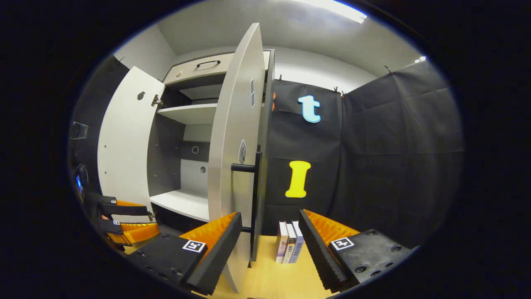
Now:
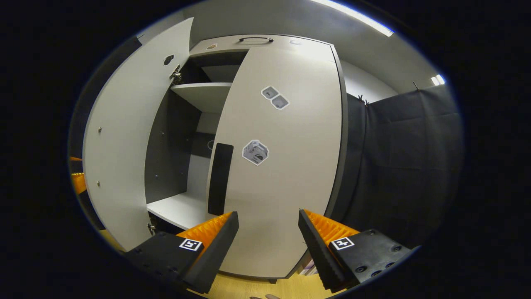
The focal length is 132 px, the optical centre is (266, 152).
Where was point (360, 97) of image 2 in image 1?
[335, 89]
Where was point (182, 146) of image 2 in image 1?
[173, 153]
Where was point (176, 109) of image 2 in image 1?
[163, 126]
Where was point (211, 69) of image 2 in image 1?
[187, 90]
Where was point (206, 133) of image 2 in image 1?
[192, 142]
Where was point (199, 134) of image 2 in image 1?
[186, 142]
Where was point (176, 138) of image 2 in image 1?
[167, 147]
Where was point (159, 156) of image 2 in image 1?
[156, 161]
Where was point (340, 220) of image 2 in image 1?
[327, 210]
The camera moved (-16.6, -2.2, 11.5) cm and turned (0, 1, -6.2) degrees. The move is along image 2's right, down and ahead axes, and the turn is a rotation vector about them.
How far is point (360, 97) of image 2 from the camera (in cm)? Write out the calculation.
Match in image 1: (335, 89)
Lens distortion: too large to triangulate
Estimated depth: about 92.7 cm
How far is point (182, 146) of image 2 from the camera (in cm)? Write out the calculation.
Match in image 1: (173, 153)
Lens distortion: too large to triangulate
Estimated depth: about 45.8 cm
